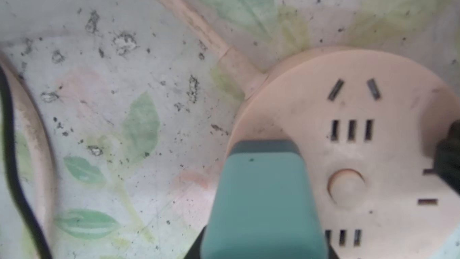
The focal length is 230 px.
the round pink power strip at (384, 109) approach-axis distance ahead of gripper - 1.3 centimeters
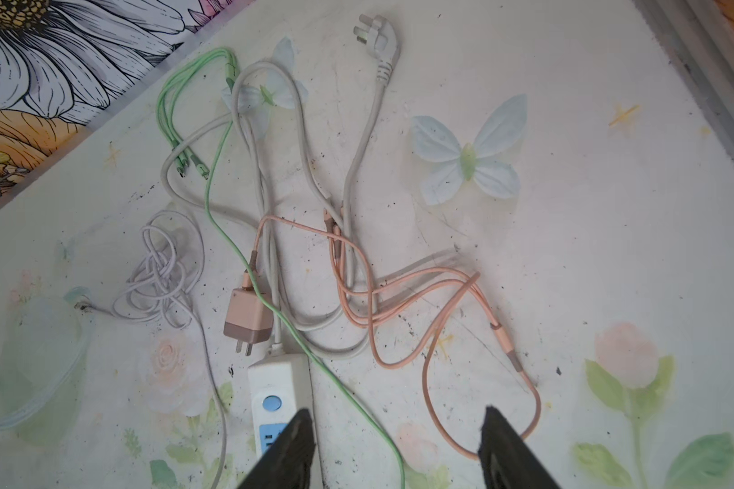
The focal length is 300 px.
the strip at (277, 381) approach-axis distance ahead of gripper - 14.1 centimeters
